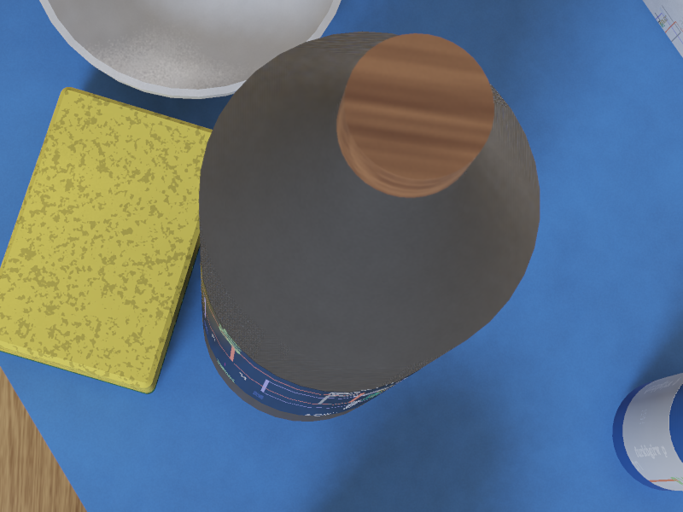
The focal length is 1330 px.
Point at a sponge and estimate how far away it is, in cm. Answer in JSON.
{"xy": [104, 241], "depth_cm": 52.9}
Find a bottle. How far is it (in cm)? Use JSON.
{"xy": [359, 219], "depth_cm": 28.8}
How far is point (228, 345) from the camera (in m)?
0.430
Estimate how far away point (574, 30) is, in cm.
60.2
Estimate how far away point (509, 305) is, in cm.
57.6
